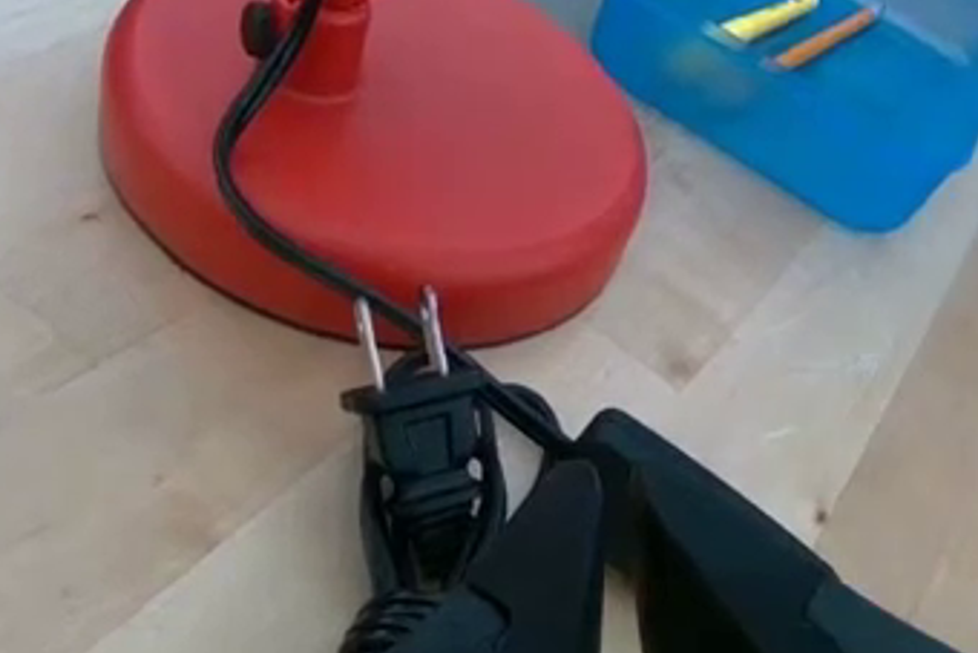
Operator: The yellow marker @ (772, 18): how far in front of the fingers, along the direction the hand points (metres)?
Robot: About 0.321 metres.
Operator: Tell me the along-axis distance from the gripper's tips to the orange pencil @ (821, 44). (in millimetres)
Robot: About 322 millimetres.
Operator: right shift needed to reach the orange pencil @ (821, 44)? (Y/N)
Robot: Y.
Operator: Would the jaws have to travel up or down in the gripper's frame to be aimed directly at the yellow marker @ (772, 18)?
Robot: Up.
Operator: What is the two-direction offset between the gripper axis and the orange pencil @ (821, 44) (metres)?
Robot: Right by 0.119 metres, up by 0.034 metres.
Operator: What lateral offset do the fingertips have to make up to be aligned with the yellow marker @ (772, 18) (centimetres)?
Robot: Right by 9.7 centimetres.
